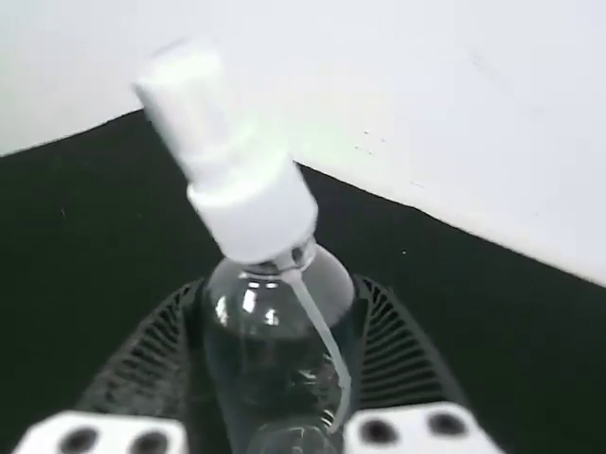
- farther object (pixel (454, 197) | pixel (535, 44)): Pixel (454, 197).
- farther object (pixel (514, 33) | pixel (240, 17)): Pixel (240, 17).
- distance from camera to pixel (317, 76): 12.9 inches.
